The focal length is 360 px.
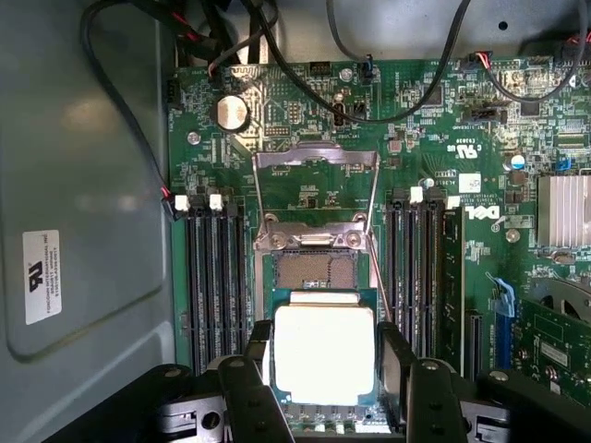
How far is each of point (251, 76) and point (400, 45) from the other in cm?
9.7

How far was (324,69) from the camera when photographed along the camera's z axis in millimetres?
217

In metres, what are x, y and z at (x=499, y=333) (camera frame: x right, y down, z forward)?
(0.125, 0.066, 0.221)

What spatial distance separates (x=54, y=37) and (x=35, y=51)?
0.042 ft

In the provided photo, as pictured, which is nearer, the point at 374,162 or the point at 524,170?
the point at 374,162

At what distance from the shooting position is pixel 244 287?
0.23 metres

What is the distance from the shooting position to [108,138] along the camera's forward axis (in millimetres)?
163

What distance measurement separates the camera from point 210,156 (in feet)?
0.74

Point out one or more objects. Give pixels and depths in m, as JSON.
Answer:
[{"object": "cpu", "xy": [323, 356], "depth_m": 0.141}, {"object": "dark square socket", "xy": [318, 270], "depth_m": 0.223}]

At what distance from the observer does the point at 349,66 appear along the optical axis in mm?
219

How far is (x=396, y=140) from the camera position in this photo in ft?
0.72

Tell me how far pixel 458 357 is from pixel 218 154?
18.3 cm

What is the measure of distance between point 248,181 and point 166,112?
67 millimetres

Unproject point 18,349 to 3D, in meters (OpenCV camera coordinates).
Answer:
(-0.086, 0.038, 0.111)

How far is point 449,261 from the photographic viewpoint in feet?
0.68

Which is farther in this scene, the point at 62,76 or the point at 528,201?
the point at 528,201

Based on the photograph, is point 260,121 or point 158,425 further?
point 260,121

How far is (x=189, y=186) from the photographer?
22.7 centimetres
